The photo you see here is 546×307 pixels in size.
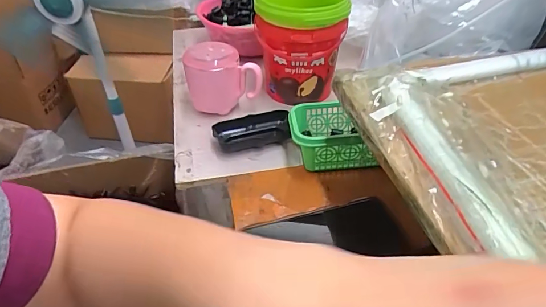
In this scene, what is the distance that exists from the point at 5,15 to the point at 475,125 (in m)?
1.598

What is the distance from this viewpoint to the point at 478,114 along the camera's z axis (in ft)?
1.132

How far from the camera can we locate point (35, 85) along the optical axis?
5.274 feet

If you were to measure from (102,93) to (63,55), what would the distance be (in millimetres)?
267

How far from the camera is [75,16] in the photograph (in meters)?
0.922

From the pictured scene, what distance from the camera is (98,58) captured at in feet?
3.640

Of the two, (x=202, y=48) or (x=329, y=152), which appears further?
(x=202, y=48)

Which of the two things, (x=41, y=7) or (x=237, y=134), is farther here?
(x=41, y=7)

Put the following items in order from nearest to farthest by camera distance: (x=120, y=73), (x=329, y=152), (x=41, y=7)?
(x=329, y=152)
(x=41, y=7)
(x=120, y=73)

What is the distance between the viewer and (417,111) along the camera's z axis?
328 mm

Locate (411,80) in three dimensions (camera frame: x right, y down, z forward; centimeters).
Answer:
(13.1, -6.9, 36.7)

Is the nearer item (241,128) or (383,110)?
(383,110)

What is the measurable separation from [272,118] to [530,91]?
31.1cm

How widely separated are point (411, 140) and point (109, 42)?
51.19 inches

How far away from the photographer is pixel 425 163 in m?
0.286

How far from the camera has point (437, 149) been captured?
288mm

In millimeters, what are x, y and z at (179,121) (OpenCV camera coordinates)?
(-137, -48, 581)

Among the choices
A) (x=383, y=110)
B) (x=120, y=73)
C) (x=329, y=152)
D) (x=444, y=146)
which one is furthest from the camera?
(x=120, y=73)

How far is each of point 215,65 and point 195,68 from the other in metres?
0.027

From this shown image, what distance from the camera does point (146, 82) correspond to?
154.2 centimetres

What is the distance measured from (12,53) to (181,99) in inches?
49.22

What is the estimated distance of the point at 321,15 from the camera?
1.691 ft

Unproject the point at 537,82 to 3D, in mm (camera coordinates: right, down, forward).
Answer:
(261, -70, 380)
